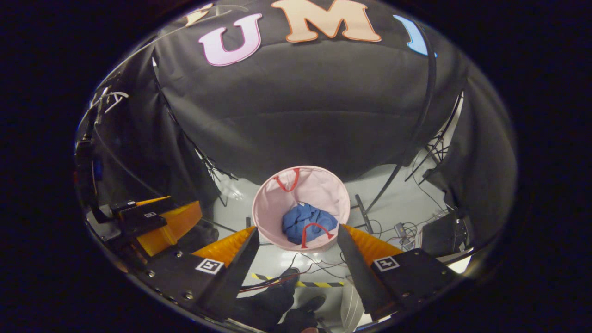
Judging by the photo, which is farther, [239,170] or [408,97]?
[239,170]

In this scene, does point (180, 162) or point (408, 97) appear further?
point (180, 162)

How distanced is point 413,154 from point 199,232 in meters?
1.74

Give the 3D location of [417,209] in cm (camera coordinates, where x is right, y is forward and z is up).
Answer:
(91.7, 80.9, -33.8)

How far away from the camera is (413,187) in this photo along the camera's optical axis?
935mm

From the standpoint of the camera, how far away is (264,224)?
57.3 centimetres

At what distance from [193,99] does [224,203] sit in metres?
0.97

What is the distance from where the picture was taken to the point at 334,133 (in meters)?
0.63

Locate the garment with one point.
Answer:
(305,221)

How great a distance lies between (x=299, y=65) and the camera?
0.40 meters

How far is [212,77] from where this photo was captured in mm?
426

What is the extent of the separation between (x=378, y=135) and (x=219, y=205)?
1298mm

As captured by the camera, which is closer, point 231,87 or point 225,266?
point 225,266

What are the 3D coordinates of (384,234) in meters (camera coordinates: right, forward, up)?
(0.586, 0.782, -0.489)

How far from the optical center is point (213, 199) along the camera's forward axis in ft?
3.61

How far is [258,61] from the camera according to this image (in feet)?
1.28

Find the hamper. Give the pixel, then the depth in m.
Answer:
(319, 189), 0.751 m

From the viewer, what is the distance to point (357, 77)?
1.326 ft

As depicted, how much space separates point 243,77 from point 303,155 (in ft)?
1.72
